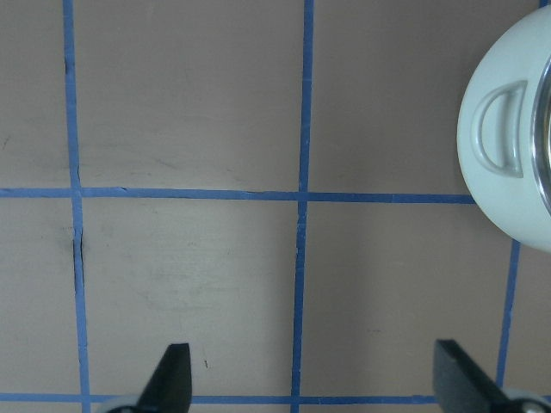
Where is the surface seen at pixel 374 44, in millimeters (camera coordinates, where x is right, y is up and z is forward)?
(97, 165, 406)

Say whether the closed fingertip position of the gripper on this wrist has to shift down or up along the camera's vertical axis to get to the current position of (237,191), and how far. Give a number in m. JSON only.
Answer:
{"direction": "up", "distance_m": 0.074}

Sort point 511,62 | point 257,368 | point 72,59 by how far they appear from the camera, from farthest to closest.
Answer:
point 257,368 → point 72,59 → point 511,62

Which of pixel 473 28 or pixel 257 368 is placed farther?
pixel 257 368

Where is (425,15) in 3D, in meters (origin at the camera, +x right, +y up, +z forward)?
(0.149, 0.194, 0.403)

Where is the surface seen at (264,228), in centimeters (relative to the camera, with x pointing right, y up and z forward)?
(-1.6, -2.4, 43.1)

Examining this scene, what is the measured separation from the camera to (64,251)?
0.427m

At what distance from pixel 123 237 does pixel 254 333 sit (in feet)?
0.586

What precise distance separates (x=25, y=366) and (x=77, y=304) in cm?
9.8

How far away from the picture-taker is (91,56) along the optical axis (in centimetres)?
39.9

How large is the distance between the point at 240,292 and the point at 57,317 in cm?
20.4

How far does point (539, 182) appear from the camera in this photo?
0.301 m

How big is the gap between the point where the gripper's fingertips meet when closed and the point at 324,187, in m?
0.279

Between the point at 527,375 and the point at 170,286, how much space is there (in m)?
0.426

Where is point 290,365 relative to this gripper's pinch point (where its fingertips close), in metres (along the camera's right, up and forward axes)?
(0.001, -0.124, 0.294)

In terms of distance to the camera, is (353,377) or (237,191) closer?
(237,191)

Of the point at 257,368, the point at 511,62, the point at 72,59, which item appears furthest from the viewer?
the point at 257,368

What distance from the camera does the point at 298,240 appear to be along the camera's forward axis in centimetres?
43.3

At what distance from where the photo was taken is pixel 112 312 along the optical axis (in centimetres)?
43.9

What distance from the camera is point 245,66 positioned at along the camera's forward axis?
0.405m

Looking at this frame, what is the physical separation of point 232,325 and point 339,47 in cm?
31.9

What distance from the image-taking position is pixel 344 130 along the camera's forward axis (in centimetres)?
41.8

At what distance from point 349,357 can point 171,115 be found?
331mm

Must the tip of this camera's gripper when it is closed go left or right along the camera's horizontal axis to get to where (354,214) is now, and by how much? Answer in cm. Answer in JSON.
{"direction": "right", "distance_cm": 6.9}

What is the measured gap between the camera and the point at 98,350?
44.5 centimetres

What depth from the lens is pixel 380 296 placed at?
445mm

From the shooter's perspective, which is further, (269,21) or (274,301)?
(274,301)
